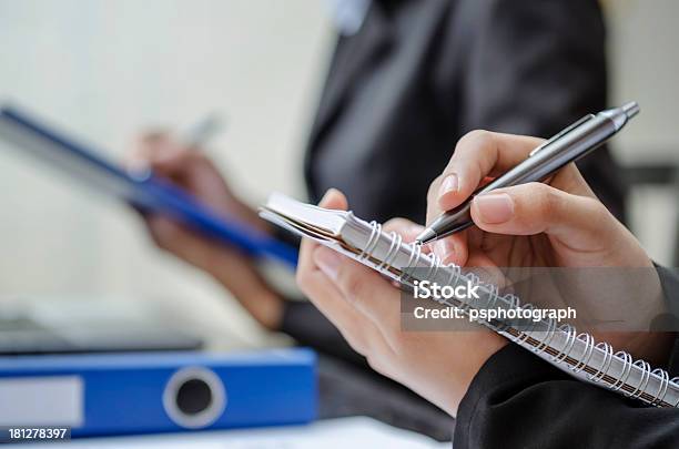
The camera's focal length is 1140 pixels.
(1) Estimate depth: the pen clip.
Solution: Maybe 54.9 cm.
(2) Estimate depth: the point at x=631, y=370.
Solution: Maybe 54.1 cm.
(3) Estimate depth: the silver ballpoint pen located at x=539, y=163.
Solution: Maybe 53.6 cm.
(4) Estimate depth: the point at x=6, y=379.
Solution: Maybe 72.2 cm.
